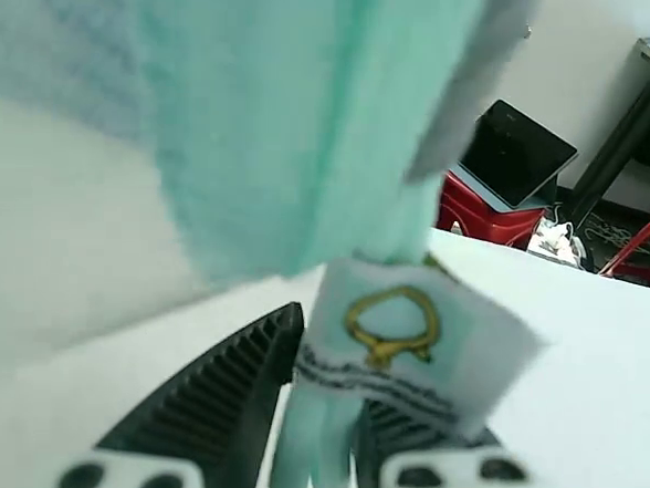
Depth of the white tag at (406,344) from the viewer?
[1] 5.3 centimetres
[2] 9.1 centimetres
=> [2] 9.1 centimetres
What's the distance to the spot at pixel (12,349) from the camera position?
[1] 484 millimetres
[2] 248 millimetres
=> [2] 248 millimetres
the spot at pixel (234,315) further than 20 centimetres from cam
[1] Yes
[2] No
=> [1] Yes
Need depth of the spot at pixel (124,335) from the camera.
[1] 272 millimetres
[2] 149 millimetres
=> [1] 272 millimetres
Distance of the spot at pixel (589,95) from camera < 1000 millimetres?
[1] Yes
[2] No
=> [2] No
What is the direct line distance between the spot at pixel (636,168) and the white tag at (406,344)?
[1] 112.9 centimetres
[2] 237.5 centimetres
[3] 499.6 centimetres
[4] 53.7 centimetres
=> [2] 237.5 centimetres
